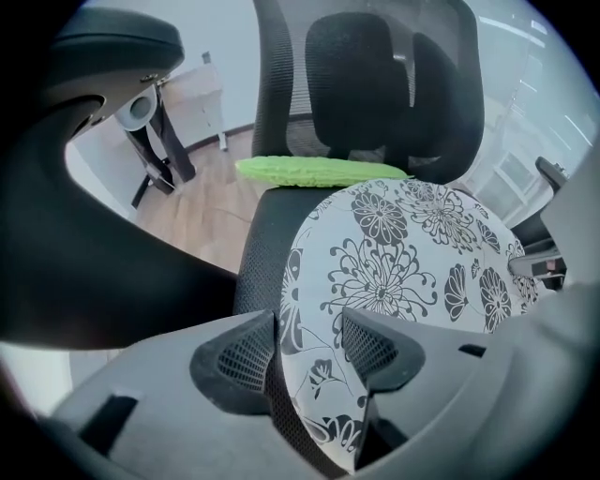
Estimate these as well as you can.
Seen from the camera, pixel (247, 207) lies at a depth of 79 cm.
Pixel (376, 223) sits 15 cm from the camera.
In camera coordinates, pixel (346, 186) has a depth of 22 cm.
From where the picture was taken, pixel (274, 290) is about 12 cm away.
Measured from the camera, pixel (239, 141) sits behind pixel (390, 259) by 124 cm.
